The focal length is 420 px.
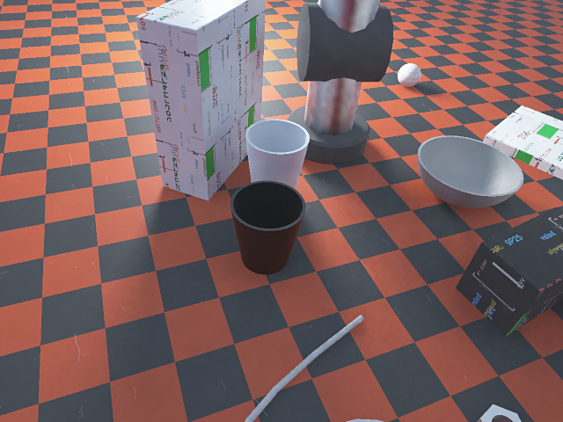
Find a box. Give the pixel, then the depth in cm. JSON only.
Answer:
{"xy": [202, 87], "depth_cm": 42.6}

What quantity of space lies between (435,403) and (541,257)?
169mm

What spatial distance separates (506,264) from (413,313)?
0.326 feet

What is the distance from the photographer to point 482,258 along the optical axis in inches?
15.92

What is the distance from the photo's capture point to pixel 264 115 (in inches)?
27.28

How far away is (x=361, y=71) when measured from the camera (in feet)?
1.729

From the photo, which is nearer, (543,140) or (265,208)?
(265,208)

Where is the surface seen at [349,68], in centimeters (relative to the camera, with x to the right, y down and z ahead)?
(8.5, -17.9, 52.1)

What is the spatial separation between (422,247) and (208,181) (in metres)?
0.269

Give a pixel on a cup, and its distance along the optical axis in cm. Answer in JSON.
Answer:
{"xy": [280, 142], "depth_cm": 52.1}

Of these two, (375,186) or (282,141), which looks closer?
(282,141)

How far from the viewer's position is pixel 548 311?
1.423 ft

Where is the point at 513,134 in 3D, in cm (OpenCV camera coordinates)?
(37.3, -12.2, 66.9)

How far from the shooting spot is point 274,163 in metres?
0.463

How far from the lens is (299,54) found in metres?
0.562

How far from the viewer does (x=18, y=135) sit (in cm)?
60.3

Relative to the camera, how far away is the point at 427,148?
22.94 inches

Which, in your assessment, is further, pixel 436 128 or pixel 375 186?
pixel 436 128

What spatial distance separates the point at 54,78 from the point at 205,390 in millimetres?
645
